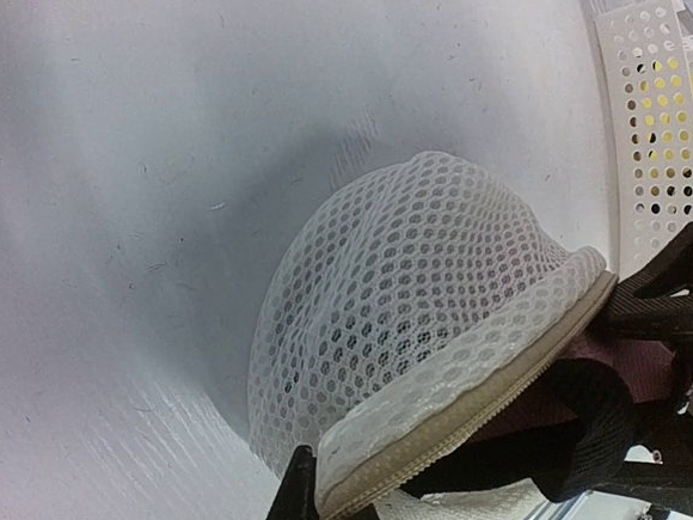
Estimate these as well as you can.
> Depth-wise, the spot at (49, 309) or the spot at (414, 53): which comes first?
The spot at (49, 309)
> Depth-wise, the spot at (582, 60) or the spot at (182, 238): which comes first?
The spot at (182, 238)
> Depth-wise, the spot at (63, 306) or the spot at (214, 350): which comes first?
The spot at (63, 306)
